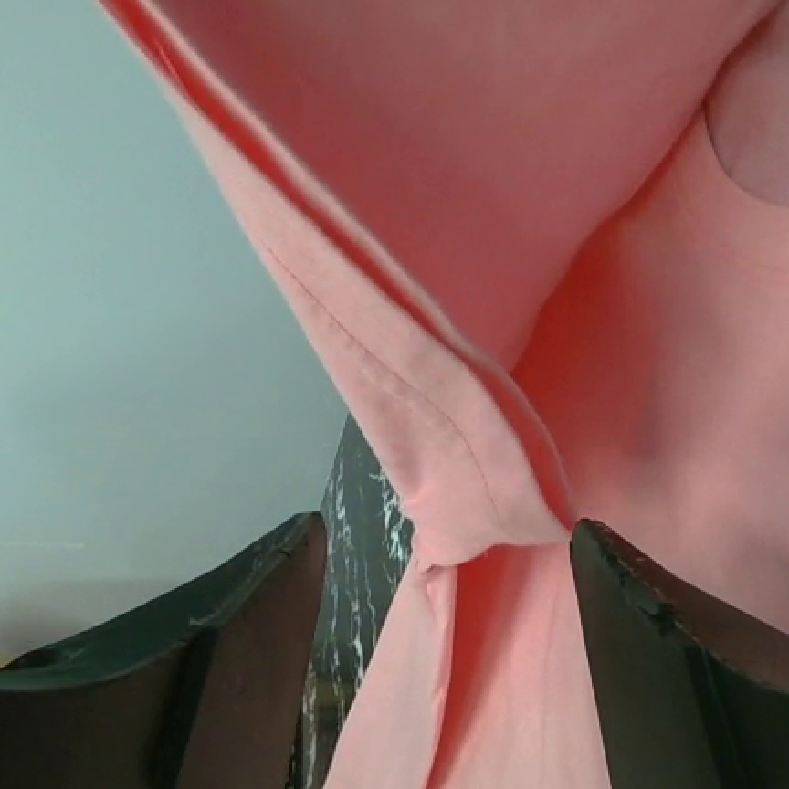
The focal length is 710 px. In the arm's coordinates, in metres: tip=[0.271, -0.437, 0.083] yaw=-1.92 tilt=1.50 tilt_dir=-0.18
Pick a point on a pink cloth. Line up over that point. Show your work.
Pink cloth: at (472, 457)
Where the gripper would land: (715, 581)
Gap right in the image ≈ -0.012 m
Gap up in the image ≈ 0.028 m
Image right, in the arm's axes = (cos(yaw), sin(yaw)) = (cos(-1.92), sin(-1.92)) = (-0.342, -0.940)
Image up, in the arm's axes = (-sin(yaw), cos(yaw)) = (0.940, -0.342)
Move = gap right × image right + gap up × image up = -0.012 × (-0.342, -0.940) + 0.028 × (0.940, -0.342) = (0.030, 0.002) m
Goal = tip + move = (0.271, -0.437) + (0.030, 0.002) = (0.301, -0.435) m
Length of the move = √(0.030² + 0.002²) = 0.030 m
Lined up already (within 0.02 m)? 0.030 ≥ 0.02, so no
